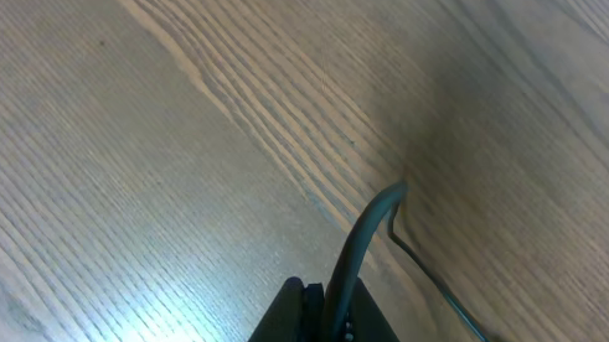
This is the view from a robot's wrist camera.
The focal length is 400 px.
Query: Say how far the spot at <398, 118> is from the spot at <226, 167>. Give it in mm.
Result: 140
Query: From this vantage point, how far off is the spot at <592, 47>? Give it in mm.
Result: 334
Query: What distance is the spot at <287, 202> from the camera at? Give it in mm.
Result: 304
